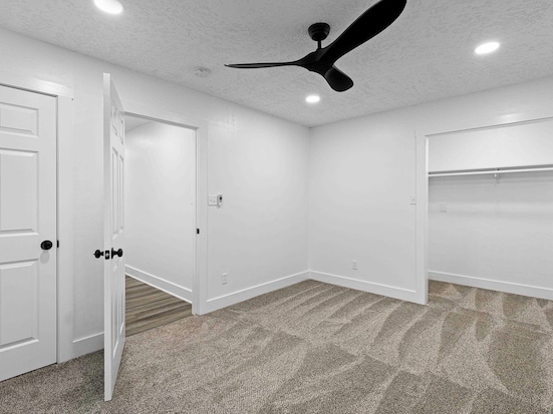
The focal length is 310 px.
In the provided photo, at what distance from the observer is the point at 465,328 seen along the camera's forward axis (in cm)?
307

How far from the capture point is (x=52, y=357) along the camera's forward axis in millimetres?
2343

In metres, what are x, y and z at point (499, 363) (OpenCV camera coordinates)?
(1.71, 1.20, 2.42)

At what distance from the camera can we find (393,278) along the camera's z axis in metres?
4.07

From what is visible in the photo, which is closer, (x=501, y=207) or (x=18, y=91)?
(x=18, y=91)

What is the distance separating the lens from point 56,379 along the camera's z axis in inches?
85.1

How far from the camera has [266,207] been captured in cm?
424

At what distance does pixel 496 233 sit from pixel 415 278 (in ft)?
5.04

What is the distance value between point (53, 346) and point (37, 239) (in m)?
0.84

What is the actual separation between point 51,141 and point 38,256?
862 millimetres

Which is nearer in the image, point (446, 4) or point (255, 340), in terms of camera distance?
point (446, 4)

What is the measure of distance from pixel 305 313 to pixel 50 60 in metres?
3.29

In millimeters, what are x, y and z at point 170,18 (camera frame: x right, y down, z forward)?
(-706, -1252, 2041)

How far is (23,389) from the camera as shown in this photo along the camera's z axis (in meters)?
2.04

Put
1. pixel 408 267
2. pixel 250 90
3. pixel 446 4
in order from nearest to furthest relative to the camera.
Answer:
pixel 446 4 → pixel 250 90 → pixel 408 267

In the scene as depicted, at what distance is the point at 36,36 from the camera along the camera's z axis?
2.23 metres

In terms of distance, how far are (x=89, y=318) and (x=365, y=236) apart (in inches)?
133

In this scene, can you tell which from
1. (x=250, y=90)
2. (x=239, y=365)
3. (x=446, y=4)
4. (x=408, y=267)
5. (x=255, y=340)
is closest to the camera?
(x=446, y=4)

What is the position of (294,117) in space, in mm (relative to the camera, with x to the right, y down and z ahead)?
(255, -1257, 4365)

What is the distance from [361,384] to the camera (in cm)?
215

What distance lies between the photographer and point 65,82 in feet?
7.90

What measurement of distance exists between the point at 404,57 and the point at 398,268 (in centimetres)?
254

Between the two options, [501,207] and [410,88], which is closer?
[410,88]
